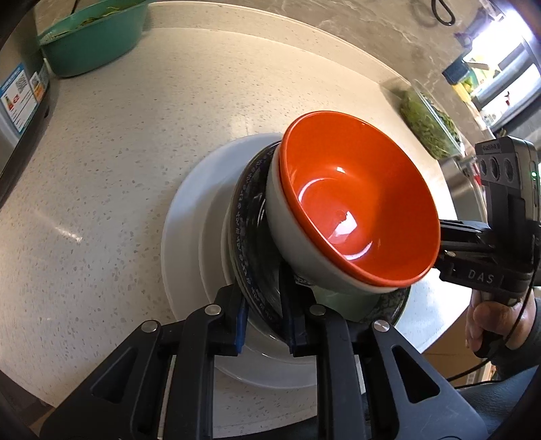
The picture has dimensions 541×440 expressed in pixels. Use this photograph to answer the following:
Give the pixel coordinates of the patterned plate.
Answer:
[249,210]

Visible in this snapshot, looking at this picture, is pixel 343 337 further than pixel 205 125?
No

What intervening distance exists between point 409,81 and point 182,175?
0.683 meters

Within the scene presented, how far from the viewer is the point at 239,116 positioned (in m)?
0.195

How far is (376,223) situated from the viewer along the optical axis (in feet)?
0.425

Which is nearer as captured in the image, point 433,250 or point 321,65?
point 433,250

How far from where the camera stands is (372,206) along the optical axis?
0.430 feet

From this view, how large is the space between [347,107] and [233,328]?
1.135 feet

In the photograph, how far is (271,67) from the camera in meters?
0.256

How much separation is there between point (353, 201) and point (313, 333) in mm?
93

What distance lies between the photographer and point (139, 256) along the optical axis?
12.6 cm

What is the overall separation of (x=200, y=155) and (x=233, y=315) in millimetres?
136

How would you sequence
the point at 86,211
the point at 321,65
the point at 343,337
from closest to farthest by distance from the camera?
the point at 343,337 < the point at 86,211 < the point at 321,65

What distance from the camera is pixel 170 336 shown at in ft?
0.210

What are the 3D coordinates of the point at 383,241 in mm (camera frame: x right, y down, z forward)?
(80, 14, 126)

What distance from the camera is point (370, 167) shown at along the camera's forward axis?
126 millimetres

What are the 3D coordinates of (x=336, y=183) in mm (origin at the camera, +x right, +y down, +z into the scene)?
(47, -25, 134)

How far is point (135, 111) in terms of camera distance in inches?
6.40
